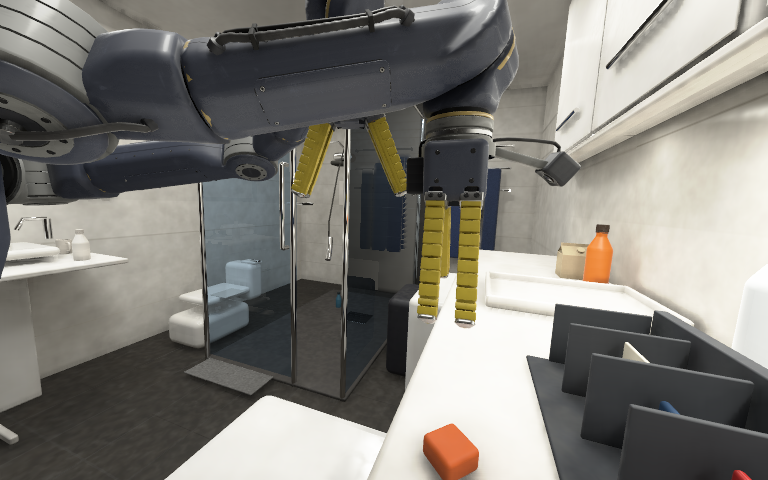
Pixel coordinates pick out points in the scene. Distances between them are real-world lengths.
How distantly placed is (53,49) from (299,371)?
2.143m

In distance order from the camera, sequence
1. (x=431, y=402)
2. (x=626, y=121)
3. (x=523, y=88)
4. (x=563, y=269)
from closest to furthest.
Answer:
1. (x=431, y=402)
2. (x=626, y=121)
3. (x=563, y=269)
4. (x=523, y=88)

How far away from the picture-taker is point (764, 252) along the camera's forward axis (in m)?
0.569

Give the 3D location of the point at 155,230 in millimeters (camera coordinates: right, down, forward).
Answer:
(-2000, -83, 2434)

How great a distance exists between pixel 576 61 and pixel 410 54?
178.6cm

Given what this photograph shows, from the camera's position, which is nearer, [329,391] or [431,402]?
[431,402]

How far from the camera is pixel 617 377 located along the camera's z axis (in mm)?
349

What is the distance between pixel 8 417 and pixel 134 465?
0.948m

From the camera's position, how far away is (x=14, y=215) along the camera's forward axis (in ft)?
5.569

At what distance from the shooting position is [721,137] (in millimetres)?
698

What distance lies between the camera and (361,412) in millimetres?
1662

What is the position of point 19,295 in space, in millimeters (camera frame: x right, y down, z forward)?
(-2078, 316, 1585)

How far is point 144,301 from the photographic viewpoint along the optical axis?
239.6 centimetres

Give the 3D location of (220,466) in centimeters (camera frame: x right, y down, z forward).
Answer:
(-23.9, 33.1, 40.6)

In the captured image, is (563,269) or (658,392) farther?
(563,269)

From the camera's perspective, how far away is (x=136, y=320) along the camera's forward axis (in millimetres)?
2351

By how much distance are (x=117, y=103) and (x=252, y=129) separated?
0.089 metres

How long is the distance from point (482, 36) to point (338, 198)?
13.081 ft

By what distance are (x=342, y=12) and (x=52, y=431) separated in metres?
2.386

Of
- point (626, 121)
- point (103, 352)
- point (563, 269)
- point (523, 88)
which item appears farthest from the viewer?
point (523, 88)

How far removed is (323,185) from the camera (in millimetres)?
4164

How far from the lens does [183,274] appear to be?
2694mm

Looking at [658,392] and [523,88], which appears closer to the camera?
[658,392]
